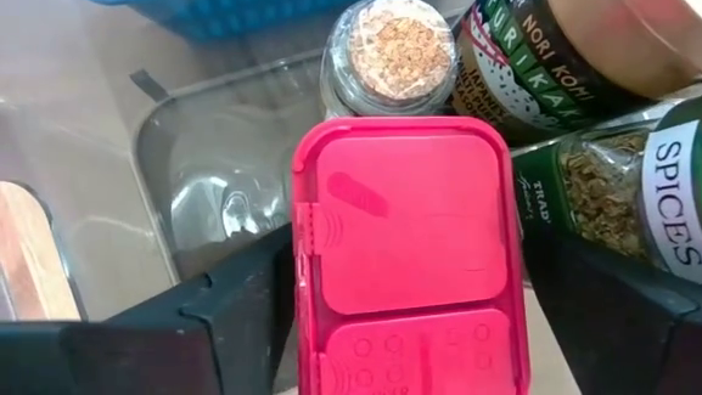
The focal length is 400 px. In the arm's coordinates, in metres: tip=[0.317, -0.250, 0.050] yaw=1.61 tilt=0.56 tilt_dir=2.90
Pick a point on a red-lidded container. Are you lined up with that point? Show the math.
Red-lidded container: at (409, 249)
Going straight down, the gripper lands at: (425, 241)
Gap right in the image ≈ -0.011 m
Gap up in the image ≈ -0.002 m
Image right, in the arm's axes = (cos(yaw), sin(yaw)) = (cos(1.61), sin(1.61)) = (-0.039, 0.999)
Image up, in the arm's axes = (-sin(yaw), cos(yaw)) = (-0.999, -0.039)
Move = gap right × image right + gap up × image up = -0.011 × (-0.039, 0.999) + (-0.002) × (-0.999, -0.039) = (0.002, -0.011) m
Goal = tip + move = (0.317, -0.250) + (0.002, -0.011) = (0.319, -0.261) m
Distance to move = √(0.002² + (-0.011)²) = 0.011 m
Lined up (within 0.02 m)? 0.011 < 0.02, so yes
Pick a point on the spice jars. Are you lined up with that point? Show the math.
Spice jars: at (644, 188)
Going straight down, the gripper lands at: (425, 241)
Gap right in the image ≈ 0.033 m
Gap up in the image ≈ 0.010 m
Image right, in the arm's axes = (cos(yaw), sin(yaw)) = (cos(1.61), sin(1.61)) = (-0.039, 0.999)
Image up, in the arm's axes = (-sin(yaw), cos(yaw)) = (-0.999, -0.039)
Move = gap right × image right + gap up × image up = 0.033 × (-0.039, 0.999) + 0.010 × (-0.999, -0.039) = (-0.011, 0.033) m
Goal = tip + move = (0.317, -0.250) + (-0.011, 0.033) = (0.306, -0.217) m
Distance to move = √((-0.011)² + 0.033²) = 0.035 m
Lined up (within 0.02 m)? 0.035 ≥ 0.02, so no
